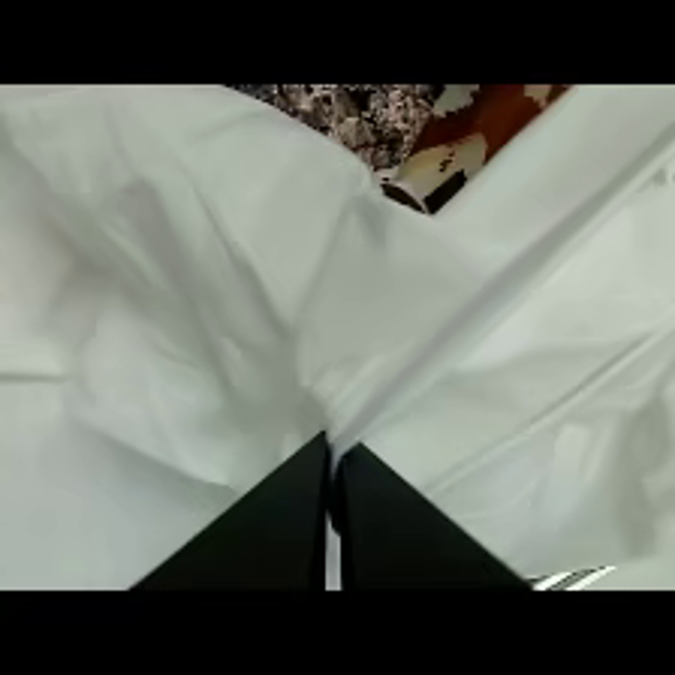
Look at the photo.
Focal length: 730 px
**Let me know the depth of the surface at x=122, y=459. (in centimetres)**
36.4 cm

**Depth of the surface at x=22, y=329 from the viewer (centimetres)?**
34.7 cm

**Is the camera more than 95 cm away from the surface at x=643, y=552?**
No

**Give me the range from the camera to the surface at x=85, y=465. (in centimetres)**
36.1 cm

